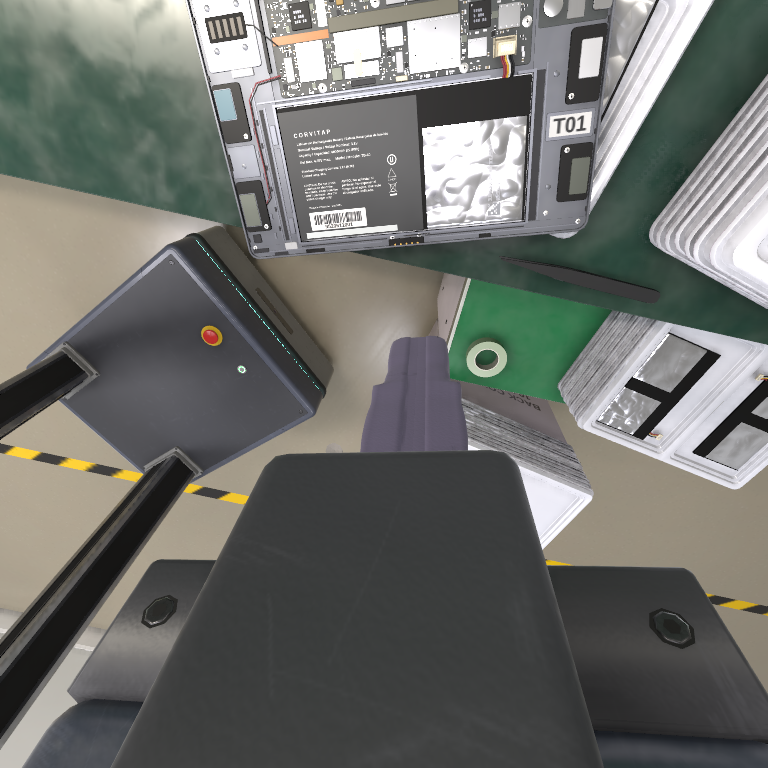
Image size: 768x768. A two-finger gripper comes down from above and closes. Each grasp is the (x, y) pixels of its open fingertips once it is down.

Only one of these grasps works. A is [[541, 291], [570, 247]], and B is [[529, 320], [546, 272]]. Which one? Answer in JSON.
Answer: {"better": "A", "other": "finger_hits_object"}

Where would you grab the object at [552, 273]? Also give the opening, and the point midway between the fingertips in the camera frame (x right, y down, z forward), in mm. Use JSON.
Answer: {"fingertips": [[561, 295], [581, 254]], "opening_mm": 32, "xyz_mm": [141, -81, 314]}

